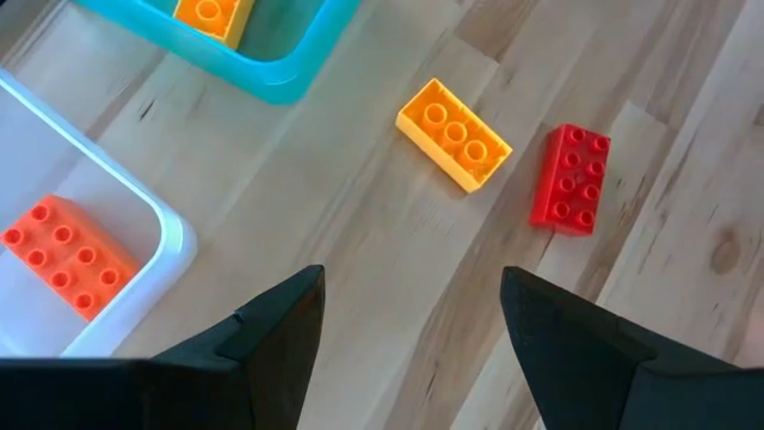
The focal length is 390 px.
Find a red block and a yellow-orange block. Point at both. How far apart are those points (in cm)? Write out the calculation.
Red block: at (571, 179), depth ≈ 23.2 cm
Yellow-orange block: at (454, 135), depth ≈ 23.2 cm
Offset in the image plane ≈ 7.5 cm
Depth offset = 23.2 - 23.2 = 0.0 cm
Distance = sqrt(offset in the image plane^2 + depth offset^2) = sqrt(7.5^2 + 0.0^2) = 7.5 cm
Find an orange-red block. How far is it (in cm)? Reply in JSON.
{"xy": [66, 253], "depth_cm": 19.6}
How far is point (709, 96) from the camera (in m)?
0.274
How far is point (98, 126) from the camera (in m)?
0.228
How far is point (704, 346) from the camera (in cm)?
24.8
